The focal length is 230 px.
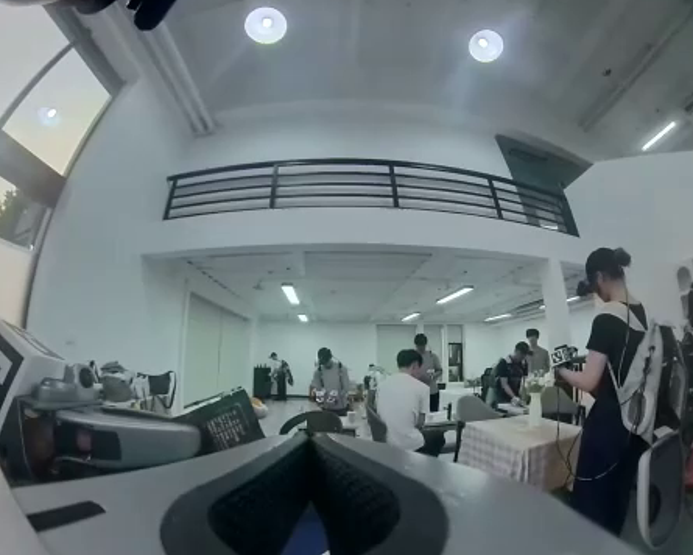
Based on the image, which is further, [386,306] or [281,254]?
[386,306]

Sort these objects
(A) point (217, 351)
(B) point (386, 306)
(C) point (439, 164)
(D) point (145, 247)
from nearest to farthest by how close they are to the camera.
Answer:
(D) point (145, 247) → (C) point (439, 164) → (A) point (217, 351) → (B) point (386, 306)

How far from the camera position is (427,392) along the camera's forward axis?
1.741m

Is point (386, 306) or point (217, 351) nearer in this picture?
point (217, 351)

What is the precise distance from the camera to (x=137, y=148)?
2.326 meters

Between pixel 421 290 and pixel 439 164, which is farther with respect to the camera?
pixel 421 290

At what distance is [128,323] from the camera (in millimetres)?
2155

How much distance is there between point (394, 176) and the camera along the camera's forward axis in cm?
332.6

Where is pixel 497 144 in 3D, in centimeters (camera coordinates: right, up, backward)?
(296.2, 263.7, -411.5)

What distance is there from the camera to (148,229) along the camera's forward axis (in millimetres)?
2574

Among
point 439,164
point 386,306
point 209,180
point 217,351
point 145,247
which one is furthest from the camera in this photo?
point 386,306

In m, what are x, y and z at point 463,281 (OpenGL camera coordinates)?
(2.383, -0.034, -4.705)

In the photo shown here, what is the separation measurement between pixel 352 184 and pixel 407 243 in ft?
3.751

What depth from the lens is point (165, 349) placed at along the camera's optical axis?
2.837m

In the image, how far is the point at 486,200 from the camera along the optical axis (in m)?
3.491

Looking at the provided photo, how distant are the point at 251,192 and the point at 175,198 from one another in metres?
1.221

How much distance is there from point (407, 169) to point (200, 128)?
3.524 metres

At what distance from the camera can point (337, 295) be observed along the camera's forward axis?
17.290 feet

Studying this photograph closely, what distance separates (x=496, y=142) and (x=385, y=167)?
2692 millimetres

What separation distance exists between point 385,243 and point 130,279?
126.59 inches

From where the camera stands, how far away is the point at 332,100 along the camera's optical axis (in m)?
3.678

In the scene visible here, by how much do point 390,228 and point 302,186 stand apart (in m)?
1.310

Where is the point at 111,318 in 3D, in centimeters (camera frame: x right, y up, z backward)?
(-267.7, -37.7, -189.3)
